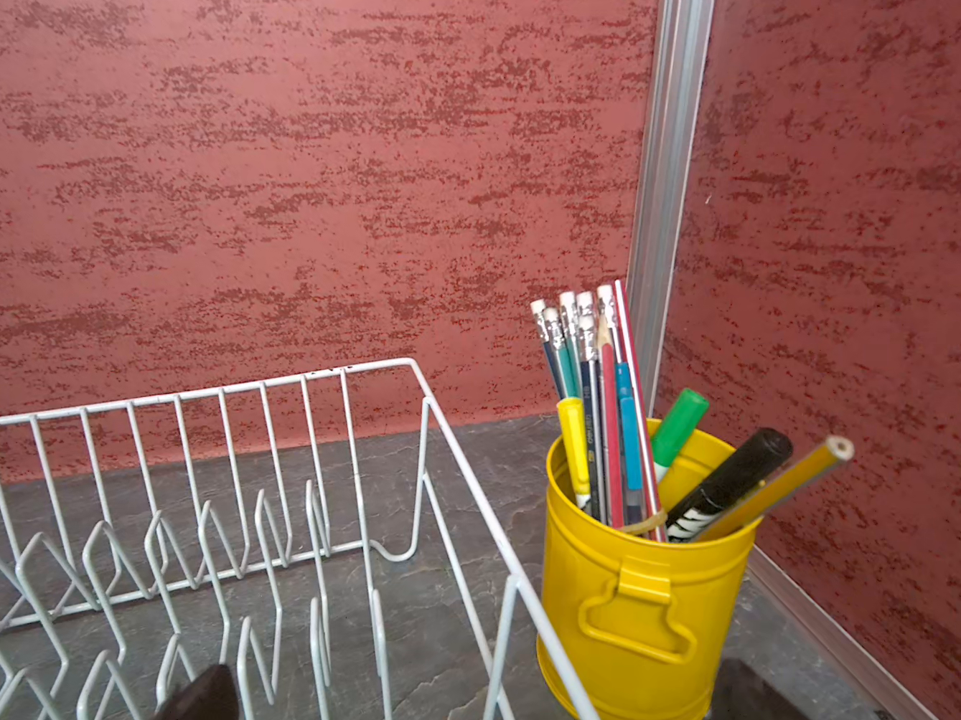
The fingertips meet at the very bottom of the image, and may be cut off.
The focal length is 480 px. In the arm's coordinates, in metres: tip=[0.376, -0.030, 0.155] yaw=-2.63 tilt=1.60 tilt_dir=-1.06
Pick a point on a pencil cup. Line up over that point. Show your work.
Pencil cup: at (639, 599)
Spot straight below the gripper: below the picture
Error right in the picture ≈ 0.065 m
Error up in the picture ≈ 0.076 m
Picture right, in the arm's axes = (cos(yaw), sin(yaw)) = (cos(-2.63), sin(-2.63)) = (-0.872, -0.490)
Picture up, in the arm's axes = (-sin(yaw), cos(yaw)) = (0.490, -0.872)
Move = error right * picture right + error up * picture up = 0.065 * (-0.872, -0.490) + 0.076 * (0.490, -0.872) = (-0.019, -0.098) m
New position = tip + move = (0.376, -0.030) + (-0.019, -0.098) = (0.357, -0.128) m
Distance to move = sqrt((-0.019)^2 + (-0.098)^2) = 0.100 m
Lined up already (within 0.02 m)? 0.100 >= 0.02, so no
